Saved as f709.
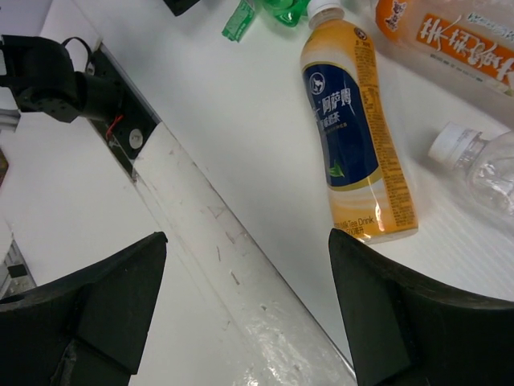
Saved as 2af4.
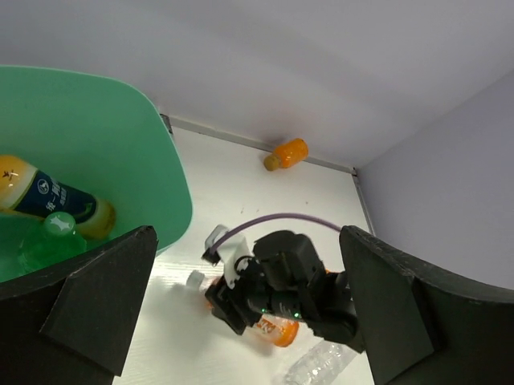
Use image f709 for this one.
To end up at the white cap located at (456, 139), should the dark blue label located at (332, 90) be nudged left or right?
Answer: right
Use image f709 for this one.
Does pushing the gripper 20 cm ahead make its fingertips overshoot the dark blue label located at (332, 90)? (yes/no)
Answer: yes
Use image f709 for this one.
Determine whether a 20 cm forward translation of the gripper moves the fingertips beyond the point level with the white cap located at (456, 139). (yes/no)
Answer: yes
